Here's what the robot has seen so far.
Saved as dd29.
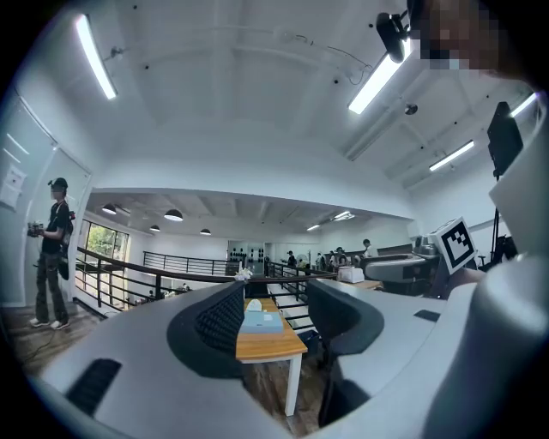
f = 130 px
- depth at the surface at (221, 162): 1.9 metres
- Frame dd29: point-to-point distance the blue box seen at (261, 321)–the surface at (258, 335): 0.1 metres
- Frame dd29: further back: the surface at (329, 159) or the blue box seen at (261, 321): the surface at (329, 159)
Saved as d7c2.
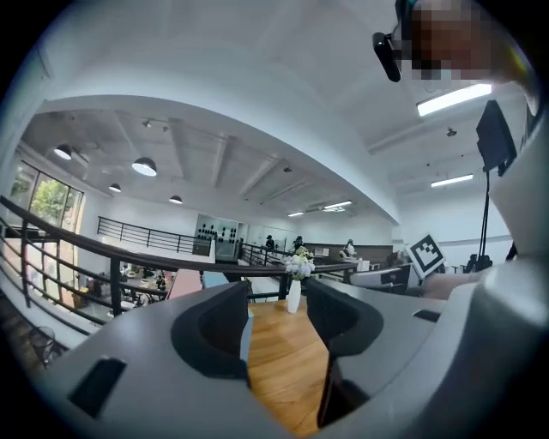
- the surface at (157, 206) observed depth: 4.9 metres
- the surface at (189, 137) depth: 2.8 metres
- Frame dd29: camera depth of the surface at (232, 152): 2.0 metres
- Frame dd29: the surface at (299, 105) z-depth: 1.9 metres
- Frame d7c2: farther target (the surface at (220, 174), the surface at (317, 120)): the surface at (220, 174)
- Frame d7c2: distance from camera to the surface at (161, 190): 4.8 metres
